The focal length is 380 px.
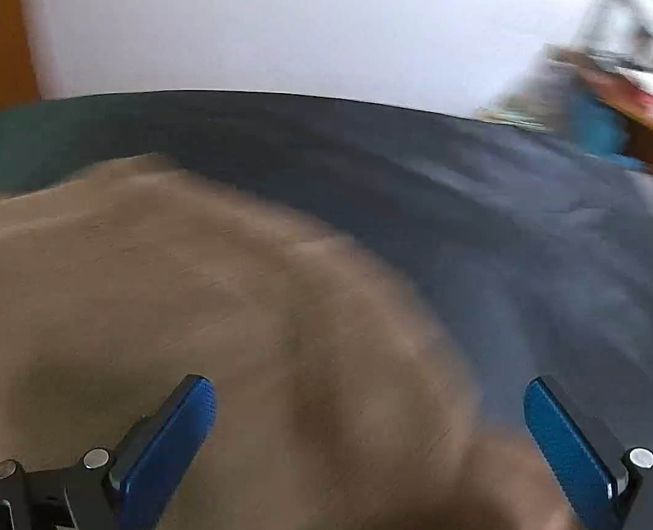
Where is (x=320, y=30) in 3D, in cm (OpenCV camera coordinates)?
(-4.1, -77.3, 107.4)

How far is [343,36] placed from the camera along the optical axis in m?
1.085

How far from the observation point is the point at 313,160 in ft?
0.714

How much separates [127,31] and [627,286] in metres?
1.553

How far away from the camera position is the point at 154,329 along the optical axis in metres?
0.131

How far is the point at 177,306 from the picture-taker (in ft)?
0.452

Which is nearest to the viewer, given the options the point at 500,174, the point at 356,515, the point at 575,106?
the point at 356,515

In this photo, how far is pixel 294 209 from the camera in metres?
0.191

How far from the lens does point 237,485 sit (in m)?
0.105

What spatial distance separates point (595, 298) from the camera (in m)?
0.168

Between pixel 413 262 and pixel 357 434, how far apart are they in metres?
0.086

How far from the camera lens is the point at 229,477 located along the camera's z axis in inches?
4.19

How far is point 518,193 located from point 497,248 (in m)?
0.059

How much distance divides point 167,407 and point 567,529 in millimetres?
151

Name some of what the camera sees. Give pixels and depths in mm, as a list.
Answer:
- dark cover [548,235]: 195 mm

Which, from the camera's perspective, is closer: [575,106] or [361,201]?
[361,201]

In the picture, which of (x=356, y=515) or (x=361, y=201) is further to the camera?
(x=361, y=201)

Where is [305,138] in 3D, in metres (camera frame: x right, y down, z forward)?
(-0.014, -0.081, 0.231)
